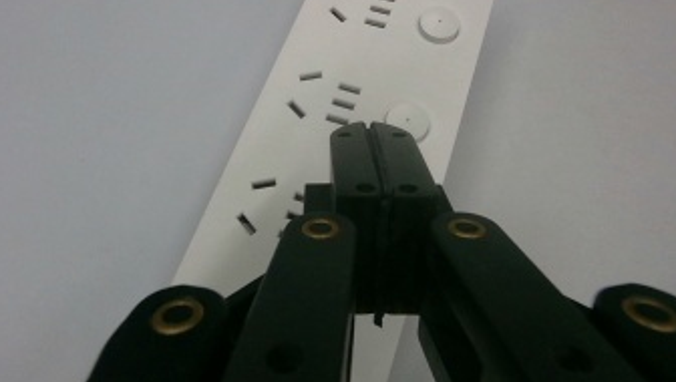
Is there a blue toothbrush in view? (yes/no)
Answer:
No.
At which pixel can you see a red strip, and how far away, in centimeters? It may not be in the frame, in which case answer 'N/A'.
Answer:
N/A
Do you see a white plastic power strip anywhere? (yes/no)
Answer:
Yes.
